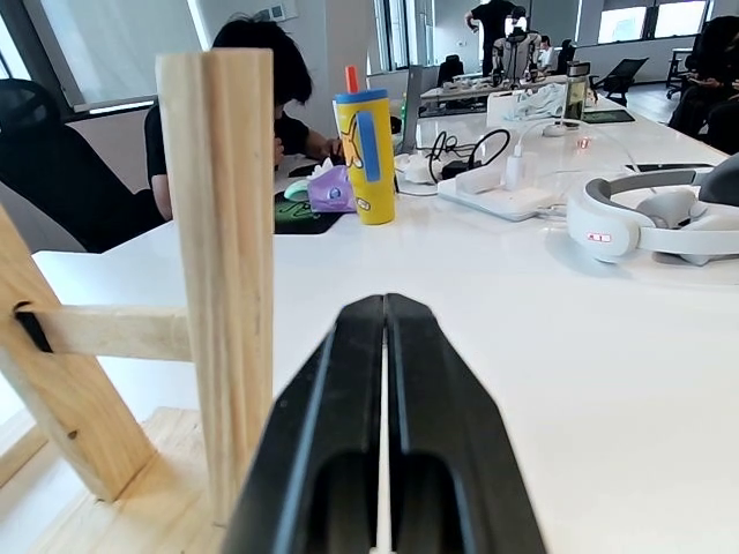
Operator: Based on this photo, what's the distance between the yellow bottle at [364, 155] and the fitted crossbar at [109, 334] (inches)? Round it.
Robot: 19
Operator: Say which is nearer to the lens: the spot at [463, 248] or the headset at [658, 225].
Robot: headset at [658, 225]
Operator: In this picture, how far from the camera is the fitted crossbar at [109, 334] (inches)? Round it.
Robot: 6
